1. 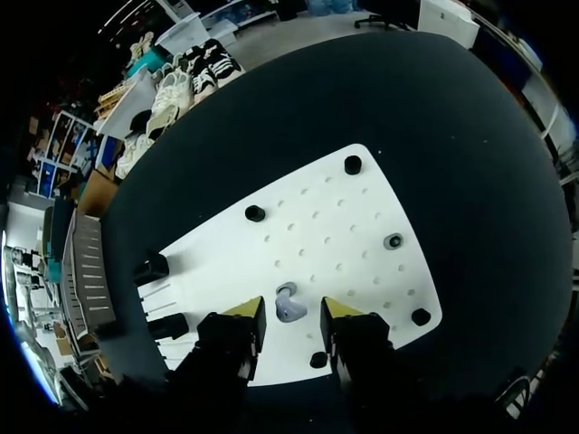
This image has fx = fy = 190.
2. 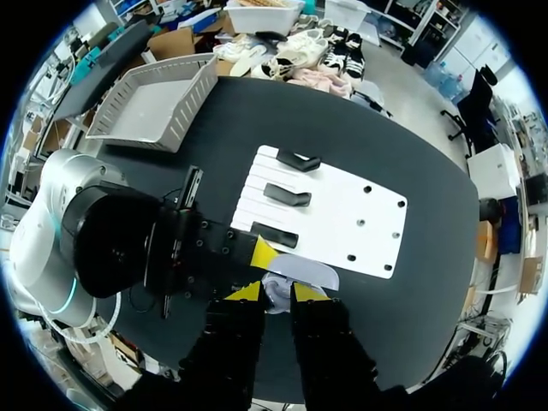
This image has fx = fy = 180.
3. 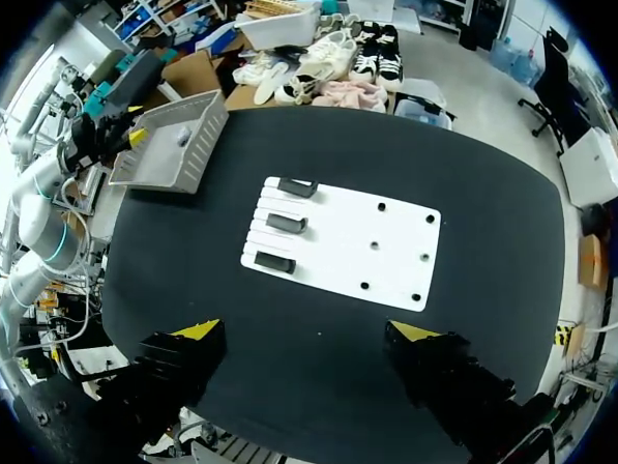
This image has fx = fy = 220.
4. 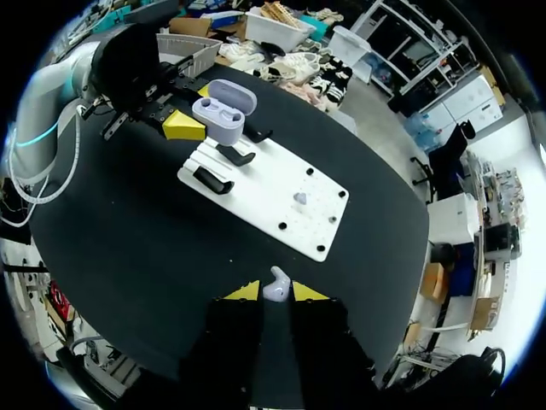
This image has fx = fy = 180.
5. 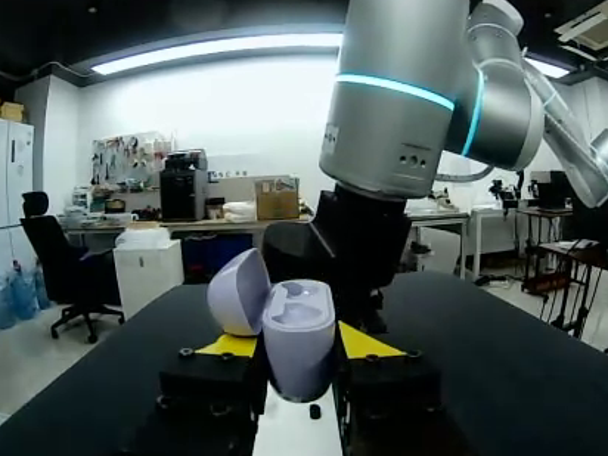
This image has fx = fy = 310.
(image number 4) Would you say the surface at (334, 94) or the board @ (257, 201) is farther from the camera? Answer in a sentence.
The more distant is the surface at (334, 94).

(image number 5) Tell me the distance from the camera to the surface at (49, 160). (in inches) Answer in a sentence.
I'd estimate 101.4 inches.

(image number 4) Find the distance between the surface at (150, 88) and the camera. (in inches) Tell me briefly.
About 4.6 inches.

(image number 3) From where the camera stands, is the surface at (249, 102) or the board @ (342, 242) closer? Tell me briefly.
The board @ (342, 242), it seems.

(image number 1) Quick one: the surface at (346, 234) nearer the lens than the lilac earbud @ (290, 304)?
no

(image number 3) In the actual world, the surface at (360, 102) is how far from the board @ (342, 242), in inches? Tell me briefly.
Approximately 20.0 inches.

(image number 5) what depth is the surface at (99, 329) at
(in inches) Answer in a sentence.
The depth is 76.7 inches.

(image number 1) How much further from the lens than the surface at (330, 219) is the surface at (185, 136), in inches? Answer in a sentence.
My estimate is 2.6 inches.

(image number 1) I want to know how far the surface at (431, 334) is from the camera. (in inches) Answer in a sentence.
The surface at (431, 334) sits about 4.2 inches away.

